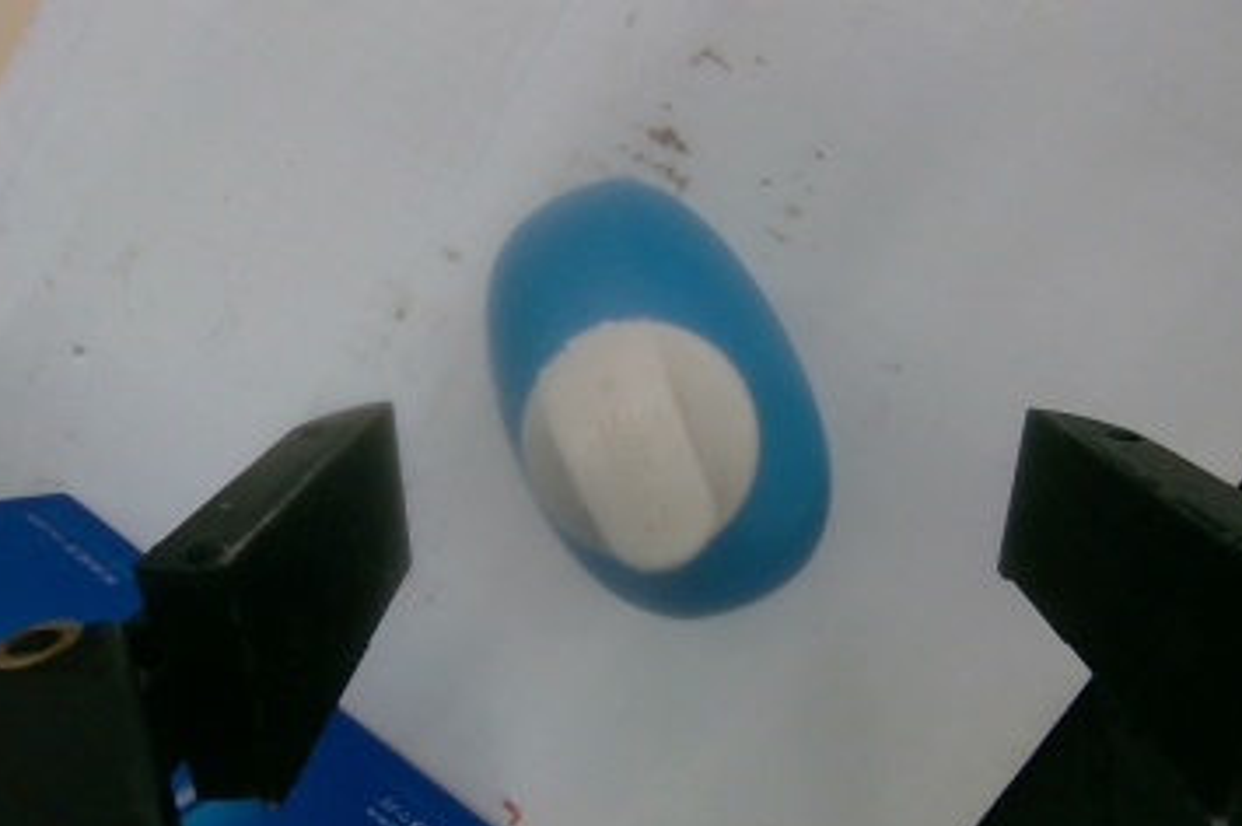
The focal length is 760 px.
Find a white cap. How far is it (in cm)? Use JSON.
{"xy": [641, 421], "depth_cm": 9.6}
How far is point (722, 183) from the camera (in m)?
0.283
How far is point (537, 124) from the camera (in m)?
0.293
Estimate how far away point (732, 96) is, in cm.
28.1
